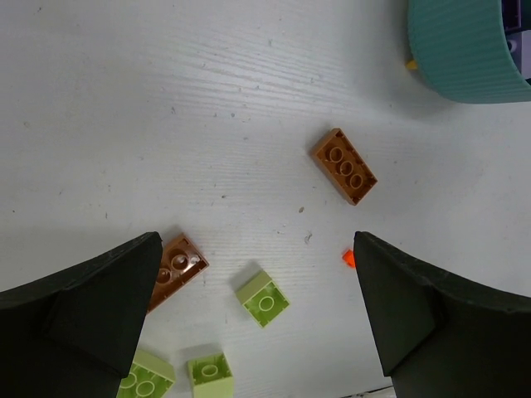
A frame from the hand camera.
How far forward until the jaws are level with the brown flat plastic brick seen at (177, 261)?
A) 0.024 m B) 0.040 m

B)

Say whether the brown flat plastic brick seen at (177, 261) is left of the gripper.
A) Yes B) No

A)

